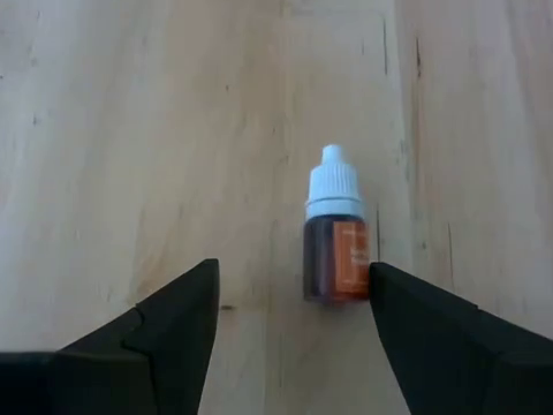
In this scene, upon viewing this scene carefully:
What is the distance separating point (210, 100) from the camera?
0.135 meters

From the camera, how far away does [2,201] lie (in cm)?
12.1

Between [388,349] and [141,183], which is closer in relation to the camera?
[388,349]

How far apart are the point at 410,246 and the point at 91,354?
0.322ft

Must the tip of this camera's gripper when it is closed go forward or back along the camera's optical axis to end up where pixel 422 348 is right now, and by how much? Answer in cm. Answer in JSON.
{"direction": "back", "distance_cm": 3.0}

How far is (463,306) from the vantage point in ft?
0.255

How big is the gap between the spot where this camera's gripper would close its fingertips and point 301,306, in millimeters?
12

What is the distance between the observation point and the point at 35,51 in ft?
0.454

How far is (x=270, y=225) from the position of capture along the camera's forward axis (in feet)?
0.401

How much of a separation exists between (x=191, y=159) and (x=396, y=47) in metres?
0.089

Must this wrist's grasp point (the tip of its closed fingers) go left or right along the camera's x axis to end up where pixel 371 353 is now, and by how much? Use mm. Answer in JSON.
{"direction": "right", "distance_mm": 23}

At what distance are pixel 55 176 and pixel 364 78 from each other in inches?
4.54

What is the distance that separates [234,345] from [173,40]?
0.113m

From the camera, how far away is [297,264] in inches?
4.68

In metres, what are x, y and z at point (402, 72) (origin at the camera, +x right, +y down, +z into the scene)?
(0.047, -0.051, 0.141)

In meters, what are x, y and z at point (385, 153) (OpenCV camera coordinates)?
(0.038, -0.019, 0.131)

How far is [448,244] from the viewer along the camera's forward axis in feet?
0.403

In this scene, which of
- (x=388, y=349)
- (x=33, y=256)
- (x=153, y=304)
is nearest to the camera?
(x=153, y=304)

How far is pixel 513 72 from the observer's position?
143 mm

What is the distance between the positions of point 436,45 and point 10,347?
0.590ft

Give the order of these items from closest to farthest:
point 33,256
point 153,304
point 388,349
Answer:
point 153,304 < point 388,349 < point 33,256

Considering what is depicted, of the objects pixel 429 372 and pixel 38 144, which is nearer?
pixel 429 372

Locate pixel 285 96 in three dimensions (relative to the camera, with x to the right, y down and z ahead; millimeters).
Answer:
(3, -40, 136)

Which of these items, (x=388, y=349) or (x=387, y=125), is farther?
(x=387, y=125)

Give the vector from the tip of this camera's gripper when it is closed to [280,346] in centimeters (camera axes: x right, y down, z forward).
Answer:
(-0.4, 2.2, 0.2)

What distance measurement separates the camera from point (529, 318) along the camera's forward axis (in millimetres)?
117

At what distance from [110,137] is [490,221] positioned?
0.435 feet
